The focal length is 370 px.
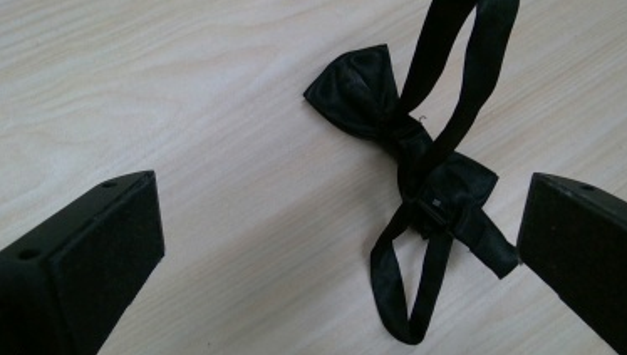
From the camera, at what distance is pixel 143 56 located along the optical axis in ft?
0.59

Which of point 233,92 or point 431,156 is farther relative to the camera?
point 233,92

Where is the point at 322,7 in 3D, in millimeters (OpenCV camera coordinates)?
(5, -93, 200)

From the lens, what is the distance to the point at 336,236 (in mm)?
172

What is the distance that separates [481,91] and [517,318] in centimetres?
12.2

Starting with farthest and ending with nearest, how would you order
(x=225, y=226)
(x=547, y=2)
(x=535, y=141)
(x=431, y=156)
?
(x=547, y=2) → (x=535, y=141) → (x=225, y=226) → (x=431, y=156)

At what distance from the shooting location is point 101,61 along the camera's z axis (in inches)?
7.01

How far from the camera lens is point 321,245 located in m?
0.17

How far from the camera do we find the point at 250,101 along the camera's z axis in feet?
0.60

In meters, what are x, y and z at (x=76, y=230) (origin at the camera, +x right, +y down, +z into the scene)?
(-0.042, 0.009, 0.065)

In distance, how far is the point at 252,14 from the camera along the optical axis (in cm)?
19.4

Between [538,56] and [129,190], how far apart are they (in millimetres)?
226

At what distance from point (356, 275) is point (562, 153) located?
0.438 ft

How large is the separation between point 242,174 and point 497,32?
0.12 meters

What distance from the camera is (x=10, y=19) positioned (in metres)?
0.18

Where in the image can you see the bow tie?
[404,141]

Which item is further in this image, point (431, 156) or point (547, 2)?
point (547, 2)

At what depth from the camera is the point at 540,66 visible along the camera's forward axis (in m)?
0.21
